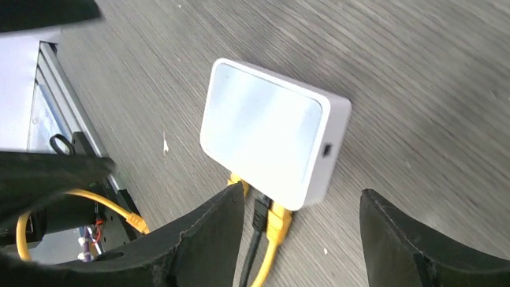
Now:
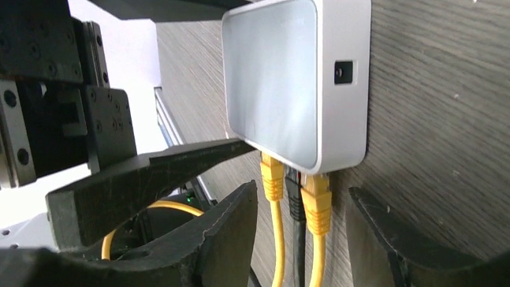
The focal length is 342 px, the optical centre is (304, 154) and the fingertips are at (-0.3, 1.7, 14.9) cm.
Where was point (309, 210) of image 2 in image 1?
[273, 227]
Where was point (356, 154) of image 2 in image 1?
[319, 200]
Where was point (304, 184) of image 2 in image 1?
[274, 209]
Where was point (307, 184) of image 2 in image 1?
[276, 210]
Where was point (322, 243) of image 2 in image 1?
[276, 250]
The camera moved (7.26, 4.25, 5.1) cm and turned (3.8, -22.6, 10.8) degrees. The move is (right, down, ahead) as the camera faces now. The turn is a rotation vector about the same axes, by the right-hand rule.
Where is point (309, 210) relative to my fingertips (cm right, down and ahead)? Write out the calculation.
Same point in image 1: (273, 227)
Lens distortion: small
Without the rotation = (273, 227) rotated by (-3.8, 22.6, -10.8) degrees = (429, 247)
Shift in x = 429 − 309 = 120 px
Pixels from centre = 429 − 304 = 125 px
Depth = (focal length × move right − pixels from centre × move ahead) / shift = (342 × 7.26 − 125 × 5.1) / 120 = (2482.92 − 637.5) / 120 = 1845.42 / 120 = 15.4 cm
Right of the camera = (x − centre x) × depth / focal length = (309 − 304) × 15.4 / 342 = 0.2 cm
Down from the camera = (y − centre y) × depth / focal length = (210 − 154) × 15.4 / 342 = 2.5 cm
From the fingertips = (right, down, depth) − fingertips = (0.2, 2.5, 15.4) − (-0.3, 1.7, 14.9) = (0.5, 0.8, 0.5) cm
Would the fingertips close on that exact spot? yes
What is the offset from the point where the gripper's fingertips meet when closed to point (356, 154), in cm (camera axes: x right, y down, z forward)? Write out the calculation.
Same point in image 1: (319, 200)
Lens distortion: small
Without the rotation = (319, 200) rotated by (-3.8, 22.6, -10.8) degrees = (477, 212)
Shift in x = 477 − 356 = 121 px
Pixels from centre = 477 − 304 = 173 px
Depth = (focal length × move right − pixels from centre × move ahead) / shift = (342 × 7.26 − 173 × 5.1) / 121 = (2482.92 − 882.3) / 121 = 1600.62 / 121 = 13.2 cm
Right of the camera = (x − centre x) × depth / focal length = (356 − 304) × 13.2 / 342 = 2.0 cm
Down from the camera = (y − centre y) × depth / focal length = (154 − 154) × 13.2 / 342 = 0.0 cm
From the fingertips = (right, down, depth) − fingertips = (2.0, 0.0, 13.2) − (-0.3, 1.7, 14.9) = (2.3, -1.7, -1.7) cm
Would the fingertips close on that exact spot? no
